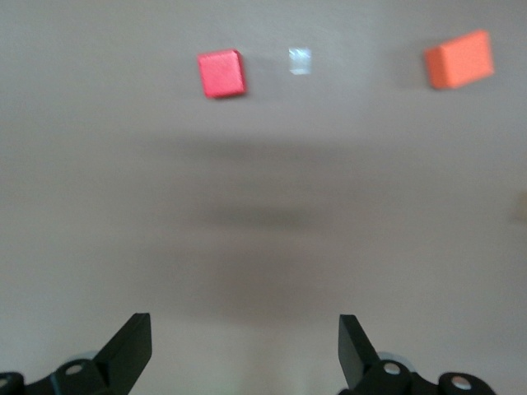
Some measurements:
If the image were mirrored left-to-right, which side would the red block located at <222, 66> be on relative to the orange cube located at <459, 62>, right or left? right
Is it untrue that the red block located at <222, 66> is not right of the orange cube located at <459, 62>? no
